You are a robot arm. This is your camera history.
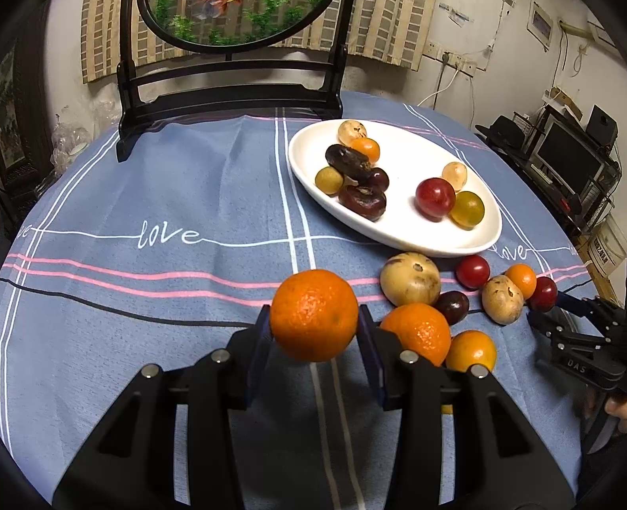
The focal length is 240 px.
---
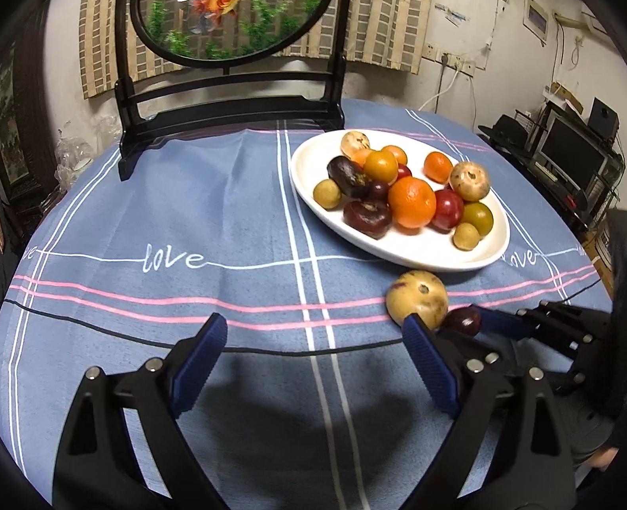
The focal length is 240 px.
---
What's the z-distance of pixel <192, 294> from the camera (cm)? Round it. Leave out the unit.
16
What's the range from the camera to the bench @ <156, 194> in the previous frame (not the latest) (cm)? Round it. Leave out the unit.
20
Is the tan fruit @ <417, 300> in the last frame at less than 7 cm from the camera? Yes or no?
no
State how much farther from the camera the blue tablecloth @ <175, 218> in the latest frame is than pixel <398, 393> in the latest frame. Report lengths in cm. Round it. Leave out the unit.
8
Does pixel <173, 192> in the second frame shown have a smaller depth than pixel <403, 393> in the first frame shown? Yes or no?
no
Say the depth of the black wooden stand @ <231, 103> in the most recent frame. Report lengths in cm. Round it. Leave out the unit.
31
